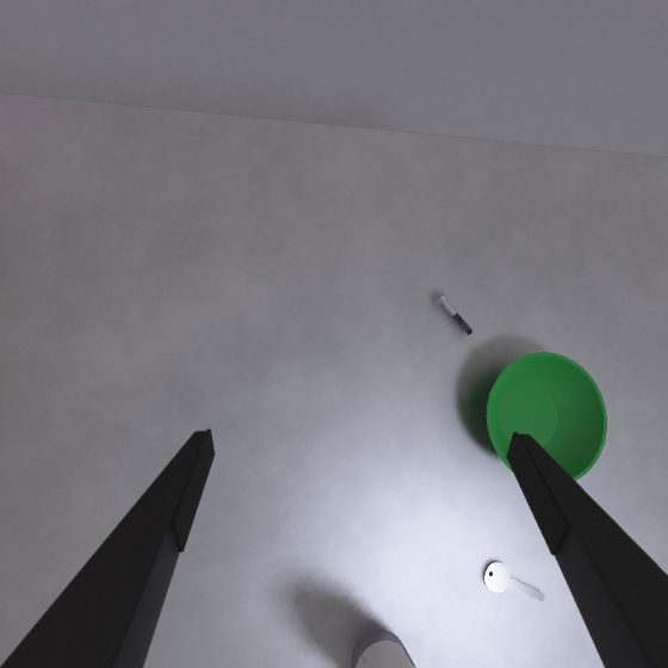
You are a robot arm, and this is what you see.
* **est. distance the surface at [594, 276] to the surface at [82, 155]:** 18 inches
* **camera depth of the key at [505, 580]:** 14 inches
* **Distance (the key at [505, 580], the bowl at [549, 410]):** 6 inches
* **deeper of the surface at [424, 486] and the surface at [594, 276]:** the surface at [594, 276]
